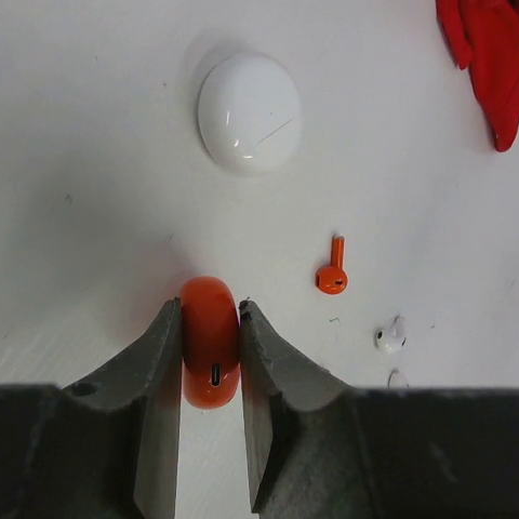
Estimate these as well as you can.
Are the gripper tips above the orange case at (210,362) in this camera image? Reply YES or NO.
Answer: YES.
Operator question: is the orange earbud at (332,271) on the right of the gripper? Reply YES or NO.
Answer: YES
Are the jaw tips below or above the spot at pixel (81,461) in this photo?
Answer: In the photo, the jaw tips are above the spot at pixel (81,461).
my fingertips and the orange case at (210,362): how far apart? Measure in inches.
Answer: Distance is 0.9 inches.
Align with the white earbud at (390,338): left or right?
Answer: Easy: right.
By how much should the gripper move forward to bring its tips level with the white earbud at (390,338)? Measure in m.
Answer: Estimated 0.050 meters.
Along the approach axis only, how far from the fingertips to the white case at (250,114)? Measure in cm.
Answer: That'd be 6.6 centimeters.
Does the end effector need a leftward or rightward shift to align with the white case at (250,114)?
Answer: Right, that's it.
